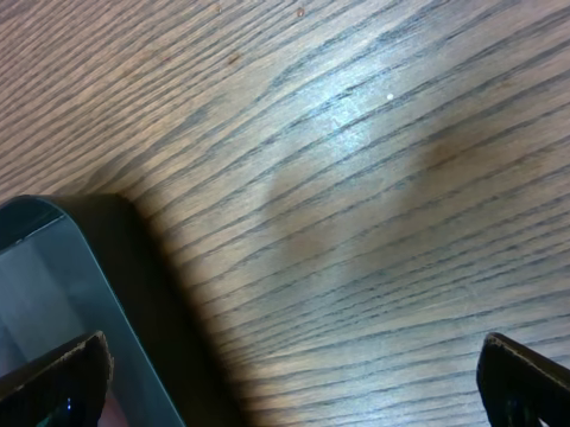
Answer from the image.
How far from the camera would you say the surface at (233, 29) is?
About 15.7 cm.

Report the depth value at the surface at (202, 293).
It's 19.1 cm away.

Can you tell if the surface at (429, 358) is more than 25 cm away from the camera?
no

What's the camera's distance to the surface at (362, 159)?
That's 15.5 cm.

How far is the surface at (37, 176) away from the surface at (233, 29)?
Roughly 13.0 cm in a straight line.

